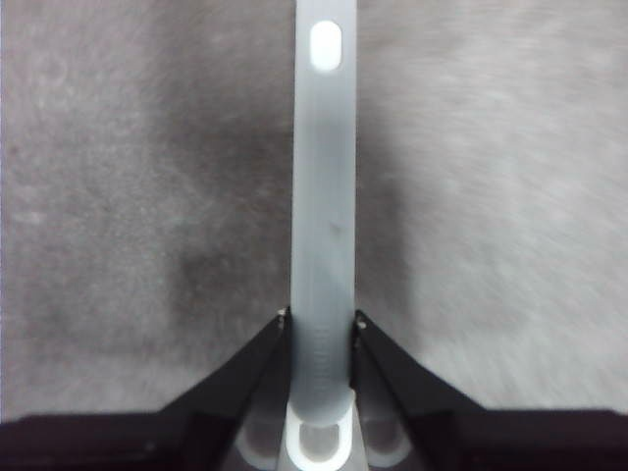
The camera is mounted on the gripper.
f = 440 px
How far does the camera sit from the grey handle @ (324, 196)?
about 120 mm
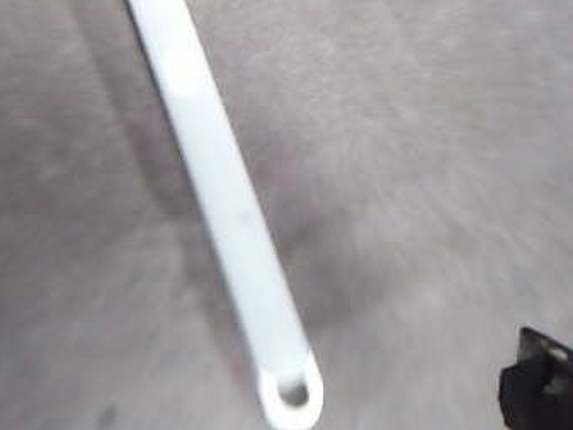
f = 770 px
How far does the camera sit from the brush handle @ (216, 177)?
about 260 mm
